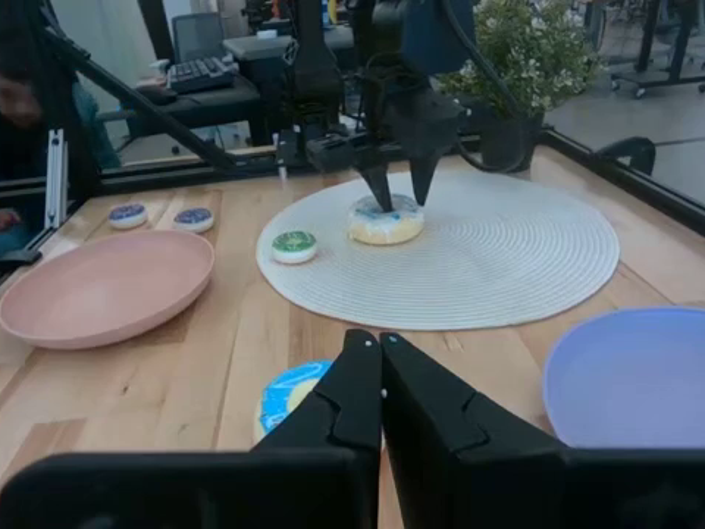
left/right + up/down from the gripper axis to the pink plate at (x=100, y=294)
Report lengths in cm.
The gripper should go 24 cm left and 13 cm down.
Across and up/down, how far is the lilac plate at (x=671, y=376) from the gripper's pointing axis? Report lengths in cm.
It's 21 cm right and 11 cm down.
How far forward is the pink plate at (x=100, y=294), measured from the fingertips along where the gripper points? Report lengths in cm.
Looks like 33 cm.
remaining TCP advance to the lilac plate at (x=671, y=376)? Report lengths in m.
0.16 m forward.
